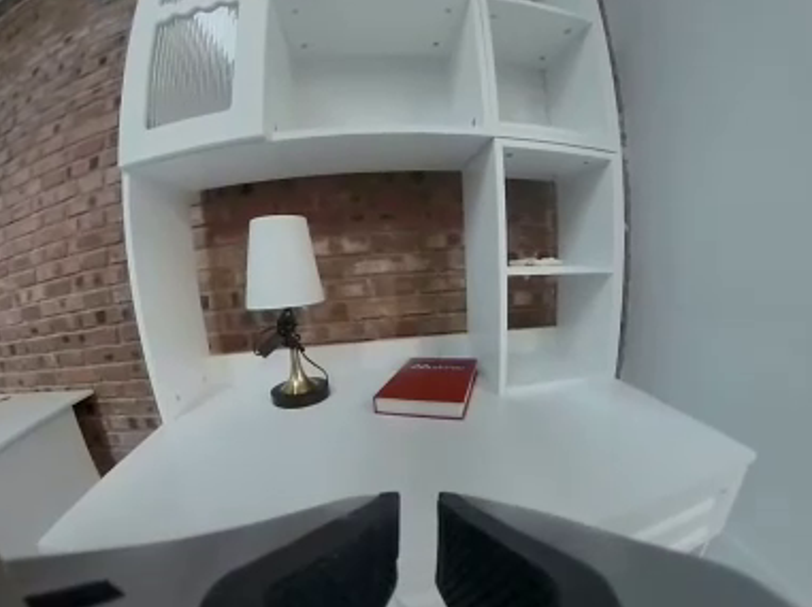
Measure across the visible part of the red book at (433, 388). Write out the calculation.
Real span ≈ 18.3 cm
Endpoints: (380, 388), (472, 388)
Span in pixels = 472 - 380 = 92 px
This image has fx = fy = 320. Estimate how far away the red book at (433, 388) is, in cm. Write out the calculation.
Distance from the camera = focal length · real span / span in pixels = 320 · 18.3 / 92 = 63.7 cm
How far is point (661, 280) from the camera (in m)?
0.84
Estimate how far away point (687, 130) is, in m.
0.65
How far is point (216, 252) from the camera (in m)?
0.79
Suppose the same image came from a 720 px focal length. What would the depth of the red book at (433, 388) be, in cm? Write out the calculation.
Distance from the camera = focal length · real span / span in pixels = 720 · 18.3 / 92 = 143.2 cm
